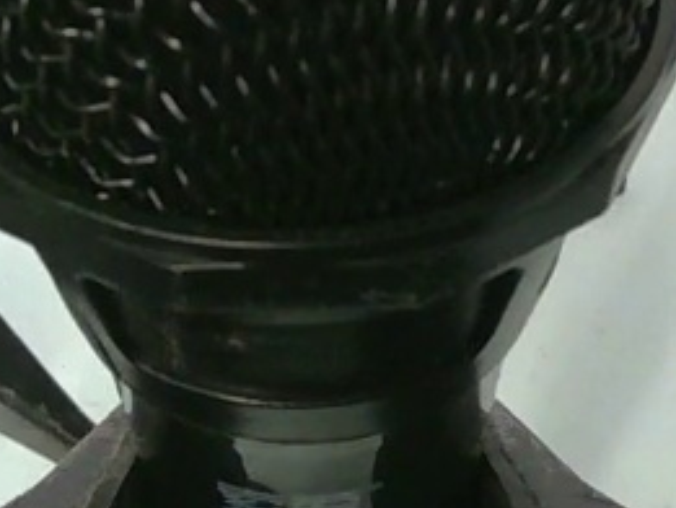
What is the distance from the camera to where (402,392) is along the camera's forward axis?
0.333 ft

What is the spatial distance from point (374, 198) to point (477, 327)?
0.072 ft

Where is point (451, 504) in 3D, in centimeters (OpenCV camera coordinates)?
(1.3, 2.8, 12.3)

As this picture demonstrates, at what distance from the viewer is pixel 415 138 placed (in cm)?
8.4

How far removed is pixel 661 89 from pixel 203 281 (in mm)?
40

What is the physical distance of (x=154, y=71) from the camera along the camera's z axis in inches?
3.11

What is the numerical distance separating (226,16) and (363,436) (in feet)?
0.147

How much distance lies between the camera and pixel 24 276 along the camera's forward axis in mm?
653

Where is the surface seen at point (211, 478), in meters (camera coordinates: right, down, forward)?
(-0.013, 0.023, 0.111)

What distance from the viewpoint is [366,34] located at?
0.257ft

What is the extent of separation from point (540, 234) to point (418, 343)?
0.015 metres

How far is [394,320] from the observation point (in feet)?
0.307

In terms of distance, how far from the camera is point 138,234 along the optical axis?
3.31 inches

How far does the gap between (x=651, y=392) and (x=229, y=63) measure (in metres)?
0.435

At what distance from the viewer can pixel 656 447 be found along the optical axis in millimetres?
465

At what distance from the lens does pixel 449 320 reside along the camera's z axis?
0.097 meters

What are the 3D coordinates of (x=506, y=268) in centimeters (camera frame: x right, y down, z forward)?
(1.4, 0.1, 9.1)
